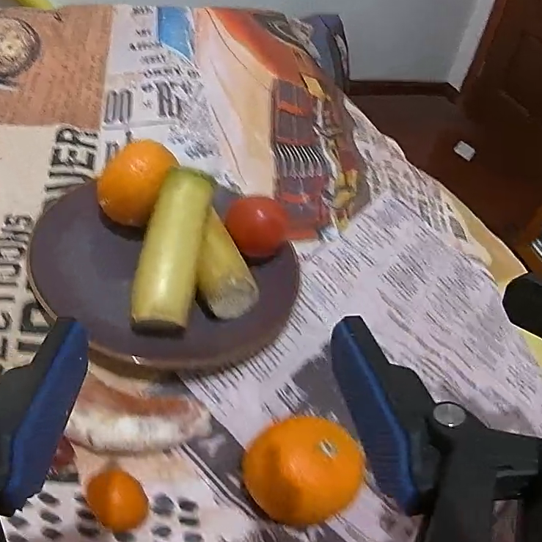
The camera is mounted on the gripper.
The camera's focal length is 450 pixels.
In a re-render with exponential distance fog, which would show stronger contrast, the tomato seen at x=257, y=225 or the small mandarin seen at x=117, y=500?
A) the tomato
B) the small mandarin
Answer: B
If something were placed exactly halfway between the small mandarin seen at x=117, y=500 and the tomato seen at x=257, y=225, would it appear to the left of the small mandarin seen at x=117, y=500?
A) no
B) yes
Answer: A
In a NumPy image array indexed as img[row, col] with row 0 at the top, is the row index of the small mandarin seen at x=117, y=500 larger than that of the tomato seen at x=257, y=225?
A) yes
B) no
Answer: A
